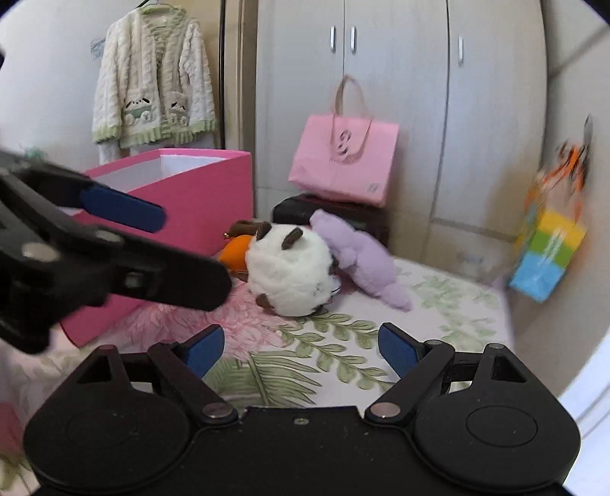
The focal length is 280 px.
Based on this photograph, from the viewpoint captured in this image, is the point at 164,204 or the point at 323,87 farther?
the point at 323,87

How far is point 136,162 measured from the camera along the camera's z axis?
1.266ft

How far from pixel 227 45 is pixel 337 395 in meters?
1.42

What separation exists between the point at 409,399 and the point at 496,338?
23.4cm

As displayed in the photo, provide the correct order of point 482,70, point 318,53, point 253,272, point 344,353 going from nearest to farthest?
point 344,353 → point 253,272 → point 482,70 → point 318,53

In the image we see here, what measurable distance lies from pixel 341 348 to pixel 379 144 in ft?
2.39

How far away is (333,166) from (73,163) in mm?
1452

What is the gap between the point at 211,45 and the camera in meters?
1.00

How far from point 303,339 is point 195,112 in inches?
46.96

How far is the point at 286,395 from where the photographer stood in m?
0.18

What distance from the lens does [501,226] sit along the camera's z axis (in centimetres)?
79.4

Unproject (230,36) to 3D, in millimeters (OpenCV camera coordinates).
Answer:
(-325, -1052, 968)

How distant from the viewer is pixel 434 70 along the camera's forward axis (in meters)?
0.67

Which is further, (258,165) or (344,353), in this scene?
(258,165)

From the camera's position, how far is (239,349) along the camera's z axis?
21.3 centimetres

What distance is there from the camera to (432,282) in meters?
0.31

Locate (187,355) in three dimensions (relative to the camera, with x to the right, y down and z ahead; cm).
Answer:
(-4.2, 3.4, 9.6)

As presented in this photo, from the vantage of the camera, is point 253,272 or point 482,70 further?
point 482,70

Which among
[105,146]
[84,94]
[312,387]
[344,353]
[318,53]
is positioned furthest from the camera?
[84,94]

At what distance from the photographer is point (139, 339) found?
0.689 feet

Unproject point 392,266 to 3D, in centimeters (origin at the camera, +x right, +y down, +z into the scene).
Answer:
(9.1, 0.2, 27.4)

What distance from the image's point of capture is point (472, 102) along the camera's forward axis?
66.2cm

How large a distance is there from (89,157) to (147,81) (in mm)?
747
